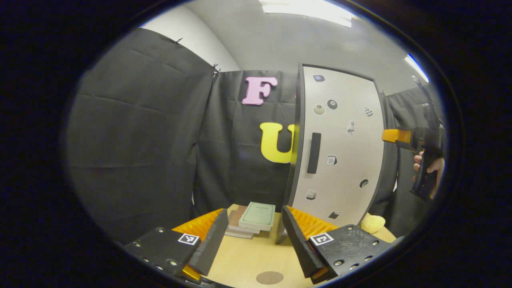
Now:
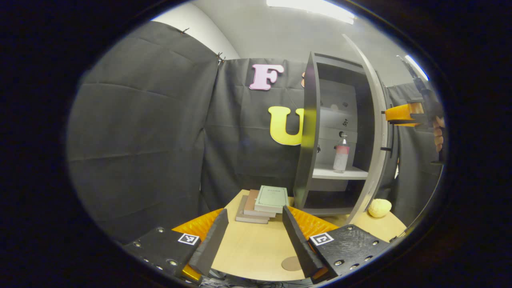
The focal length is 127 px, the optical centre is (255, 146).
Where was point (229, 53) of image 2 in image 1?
[226, 63]
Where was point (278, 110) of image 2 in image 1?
[269, 126]
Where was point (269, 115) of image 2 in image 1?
[261, 131]
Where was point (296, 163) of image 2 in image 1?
[285, 181]
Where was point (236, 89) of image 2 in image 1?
[229, 104]
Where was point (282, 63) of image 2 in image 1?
[276, 75]
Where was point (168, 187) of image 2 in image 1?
[161, 198]
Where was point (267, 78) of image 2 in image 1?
[260, 92]
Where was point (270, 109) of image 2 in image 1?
[262, 125]
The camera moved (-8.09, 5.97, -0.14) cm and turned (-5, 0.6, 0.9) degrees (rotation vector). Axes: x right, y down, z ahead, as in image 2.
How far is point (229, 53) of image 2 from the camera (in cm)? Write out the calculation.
In image 1: (226, 63)
Lens distortion: too large to triangulate
Estimated depth ≈ 175.0 cm
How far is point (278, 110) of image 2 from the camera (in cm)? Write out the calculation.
In image 1: (269, 126)
Lens distortion: too large to triangulate
Estimated depth ≈ 93.5 cm
